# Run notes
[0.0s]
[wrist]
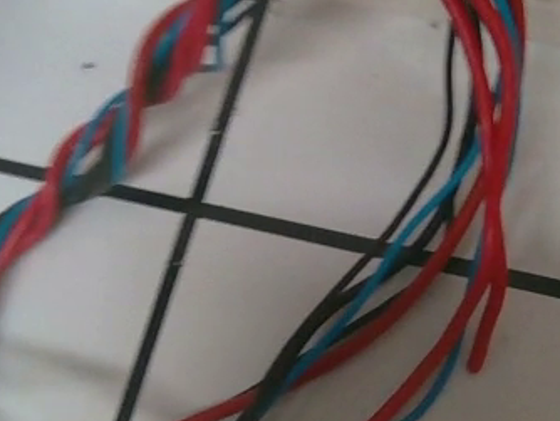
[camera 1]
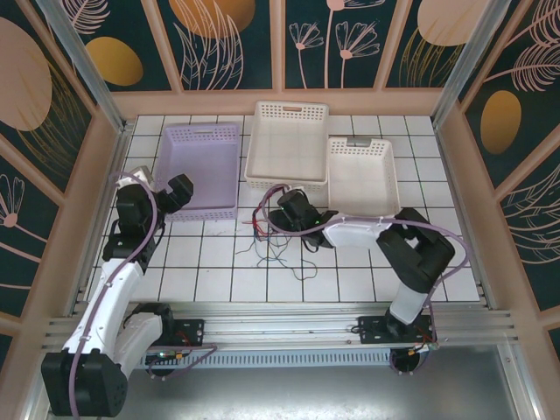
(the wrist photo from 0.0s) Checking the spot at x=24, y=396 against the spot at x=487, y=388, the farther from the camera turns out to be the spot at x=24, y=396.
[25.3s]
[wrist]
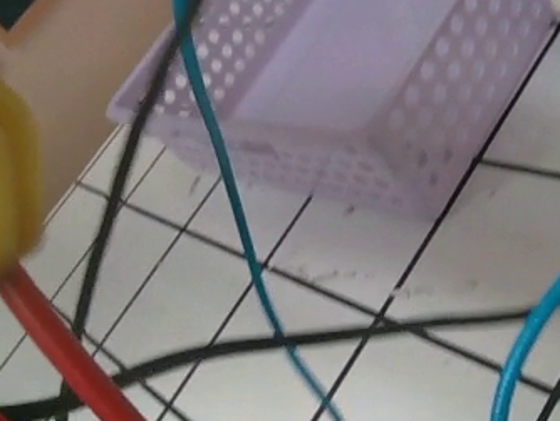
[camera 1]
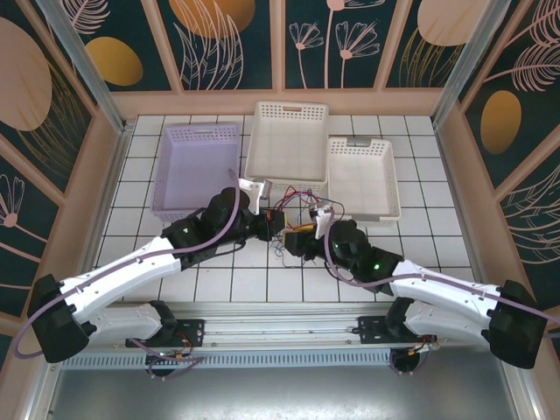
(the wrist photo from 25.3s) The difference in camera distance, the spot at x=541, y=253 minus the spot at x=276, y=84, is -8.9 inches.
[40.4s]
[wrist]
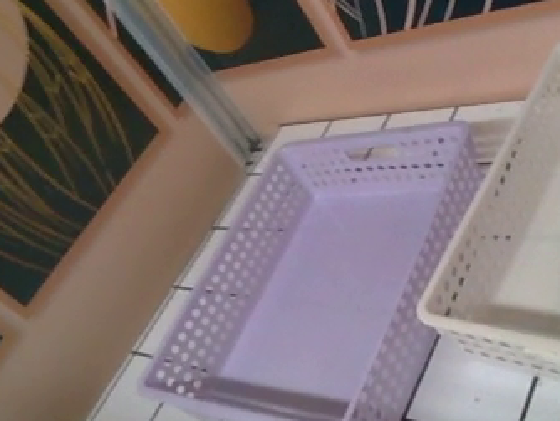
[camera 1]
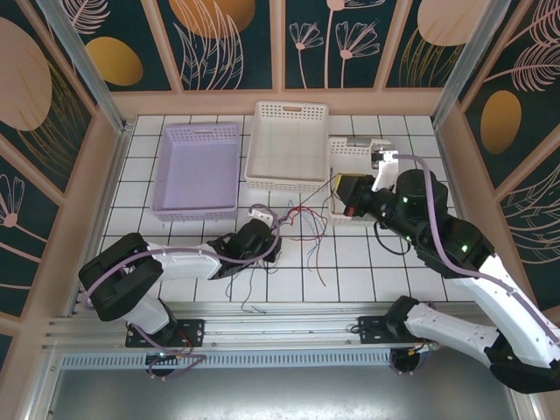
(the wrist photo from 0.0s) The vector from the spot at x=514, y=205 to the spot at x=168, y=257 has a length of 3.1 inches.
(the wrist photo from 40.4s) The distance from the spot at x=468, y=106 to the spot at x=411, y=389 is 15.0 inches.
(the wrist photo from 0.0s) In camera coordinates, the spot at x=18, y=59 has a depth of 7.3 inches.
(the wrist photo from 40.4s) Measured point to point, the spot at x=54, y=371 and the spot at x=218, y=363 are 10.1 inches apart.
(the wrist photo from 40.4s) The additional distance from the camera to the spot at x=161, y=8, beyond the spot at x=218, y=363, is 8.8 inches.
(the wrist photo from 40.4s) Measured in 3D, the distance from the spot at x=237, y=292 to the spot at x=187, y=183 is 12.0 inches.
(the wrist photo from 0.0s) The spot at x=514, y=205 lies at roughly 5.5 inches from the camera.
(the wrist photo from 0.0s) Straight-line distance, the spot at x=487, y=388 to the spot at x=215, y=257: 2.6 inches.
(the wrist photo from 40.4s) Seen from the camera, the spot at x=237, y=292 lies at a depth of 28.9 inches.
